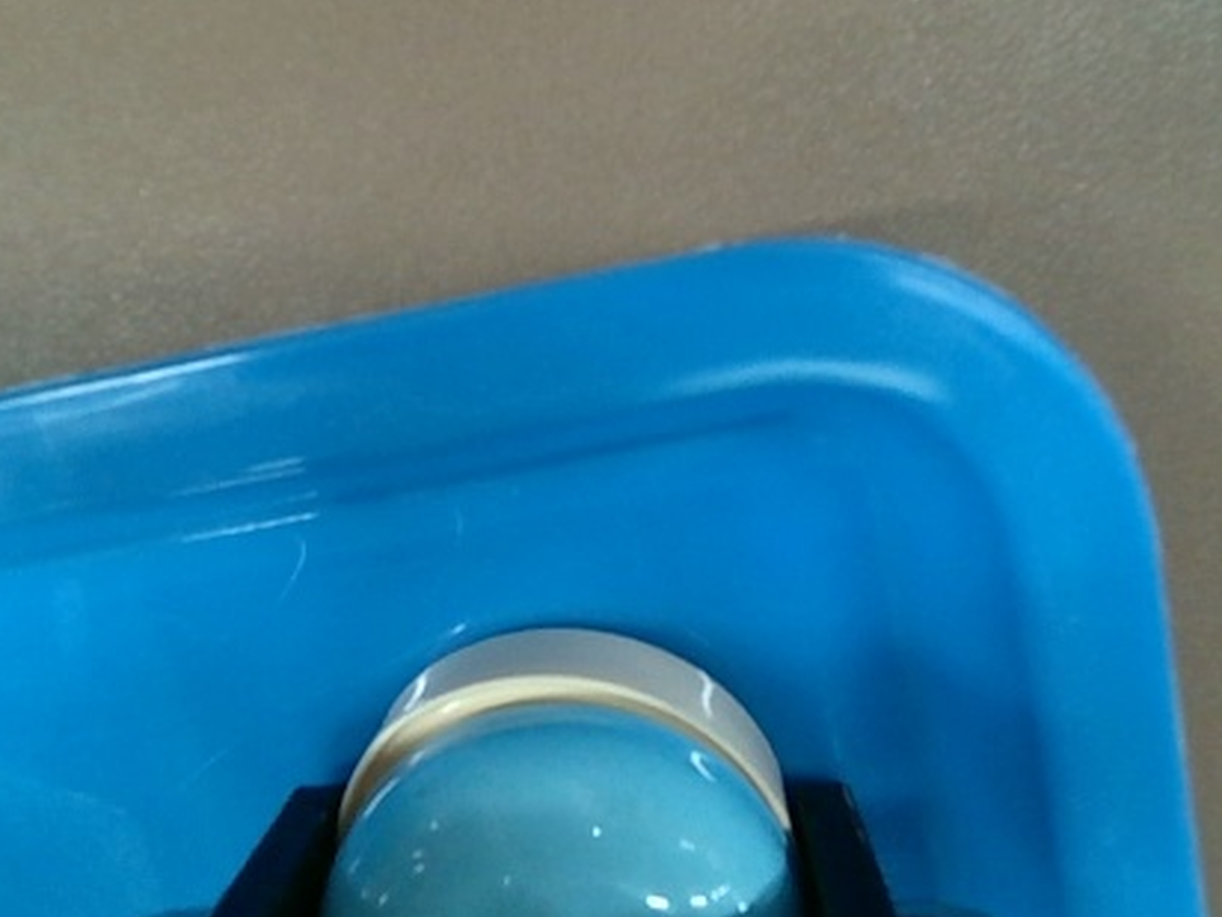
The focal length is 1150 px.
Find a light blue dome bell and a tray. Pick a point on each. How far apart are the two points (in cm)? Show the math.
Light blue dome bell: at (562, 885), depth ≈ 12.3 cm
Tray: at (932, 470), depth ≈ 12.8 cm
Gap across the image ≈ 6.0 cm
Depth gap = 12.8 - 12.3 = 0.5 cm
Straight-line distance = √(gap across the image² + depth gap²) = √(6.0² + 0.5²) = 6.0 cm
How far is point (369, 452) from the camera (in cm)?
11.9
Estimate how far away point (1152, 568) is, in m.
0.114
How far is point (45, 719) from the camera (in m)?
0.157
